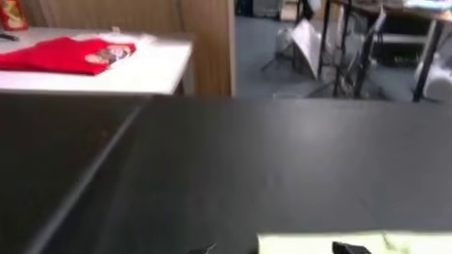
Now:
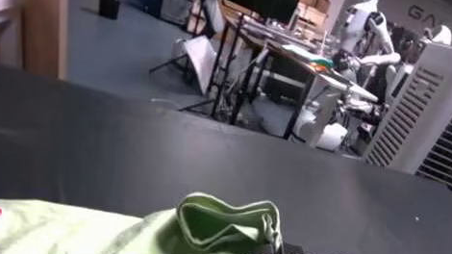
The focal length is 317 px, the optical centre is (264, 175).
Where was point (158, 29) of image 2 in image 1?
[256, 27]
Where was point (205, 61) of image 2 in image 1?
[311, 44]
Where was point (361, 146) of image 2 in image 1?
out of view
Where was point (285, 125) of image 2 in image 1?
[410, 88]
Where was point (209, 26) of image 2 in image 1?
[307, 8]
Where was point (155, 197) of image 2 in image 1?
[420, 182]
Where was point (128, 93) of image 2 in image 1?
[252, 95]
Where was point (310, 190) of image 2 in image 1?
out of view
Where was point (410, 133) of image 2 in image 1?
out of view
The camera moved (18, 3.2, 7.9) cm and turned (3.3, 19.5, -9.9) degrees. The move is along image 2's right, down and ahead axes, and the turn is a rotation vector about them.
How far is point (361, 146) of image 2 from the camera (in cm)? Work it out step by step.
Match in image 1: out of view, so can't triangulate
Depth by eye ≈ 350.2 cm
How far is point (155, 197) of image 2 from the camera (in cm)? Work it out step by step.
Match in image 1: (420, 182)
Lens distortion: small
Corrected for the turn = (420, 182) rotated by (-3.3, -19.5, 9.9) degrees = (298, 214)
Disparity in x = 298 − 155 = 143 px
Pixels from centre = 298 − 264 = 34 px
Depth = (focal length × move right − pixels from centre × move ahead) ÷ disparity = (317 × 18 − 34 × 7.9) ÷ 143 = (5706 − 268.6) ÷ 143 = 5437.4 ÷ 143 = 38.0 cm
